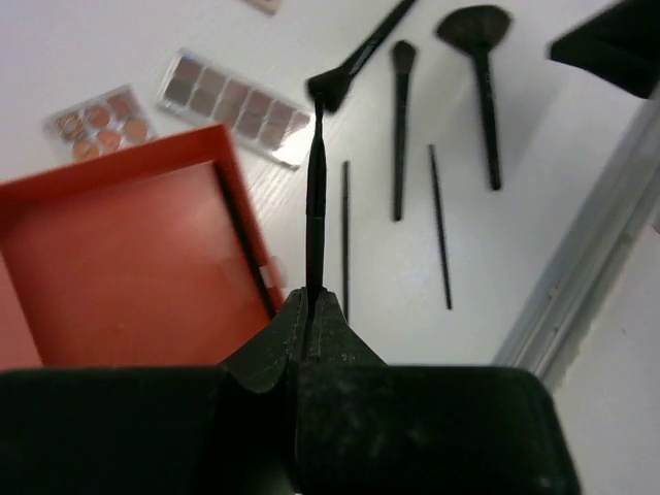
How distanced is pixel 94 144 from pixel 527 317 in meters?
0.442

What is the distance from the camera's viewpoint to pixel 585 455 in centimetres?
44.7

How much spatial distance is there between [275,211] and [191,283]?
0.094 m

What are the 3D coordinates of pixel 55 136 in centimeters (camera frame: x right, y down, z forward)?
(-21.7, -8.7, 31.2)

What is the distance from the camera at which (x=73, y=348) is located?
307mm

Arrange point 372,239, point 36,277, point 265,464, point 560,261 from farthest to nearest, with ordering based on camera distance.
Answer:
1. point 560,261
2. point 372,239
3. point 36,277
4. point 265,464

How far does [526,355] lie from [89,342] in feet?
1.366

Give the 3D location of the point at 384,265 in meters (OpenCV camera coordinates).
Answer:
(0.048, 0.017, 0.387)

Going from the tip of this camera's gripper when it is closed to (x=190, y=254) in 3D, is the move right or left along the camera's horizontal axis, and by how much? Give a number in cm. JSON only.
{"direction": "left", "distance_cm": 11.2}

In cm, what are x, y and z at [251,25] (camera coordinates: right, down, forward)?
(-7.3, -19.7, 35.4)

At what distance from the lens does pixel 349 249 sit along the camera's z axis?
14.85 inches

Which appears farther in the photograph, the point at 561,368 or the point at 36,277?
the point at 561,368

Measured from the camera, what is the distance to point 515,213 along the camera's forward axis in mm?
427

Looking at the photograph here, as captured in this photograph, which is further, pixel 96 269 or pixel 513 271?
pixel 513 271

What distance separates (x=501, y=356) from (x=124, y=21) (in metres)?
0.469

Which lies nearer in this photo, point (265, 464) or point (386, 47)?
point (265, 464)

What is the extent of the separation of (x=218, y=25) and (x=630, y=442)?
24.44 inches

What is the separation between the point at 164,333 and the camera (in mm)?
326

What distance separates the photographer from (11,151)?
306mm

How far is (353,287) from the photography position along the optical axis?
37.9 cm

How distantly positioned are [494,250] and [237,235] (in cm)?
26.1

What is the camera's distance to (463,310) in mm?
410

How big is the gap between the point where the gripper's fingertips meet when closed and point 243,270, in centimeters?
20.6

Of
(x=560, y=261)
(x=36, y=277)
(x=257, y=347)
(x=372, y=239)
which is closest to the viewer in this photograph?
(x=257, y=347)

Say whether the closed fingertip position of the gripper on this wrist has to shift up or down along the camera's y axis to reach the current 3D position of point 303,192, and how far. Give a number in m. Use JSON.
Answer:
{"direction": "up", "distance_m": 0.069}

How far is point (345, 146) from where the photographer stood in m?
0.377

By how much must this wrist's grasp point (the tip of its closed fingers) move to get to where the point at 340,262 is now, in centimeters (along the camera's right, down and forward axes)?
(1.3, -0.5, 22.6)
